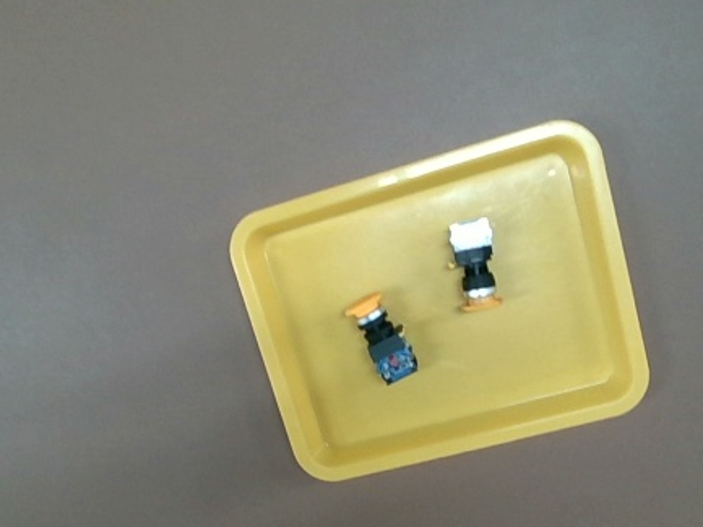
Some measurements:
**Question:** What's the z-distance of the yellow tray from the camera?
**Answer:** About 0.584 m.

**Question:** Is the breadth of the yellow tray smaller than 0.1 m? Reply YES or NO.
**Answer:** NO.

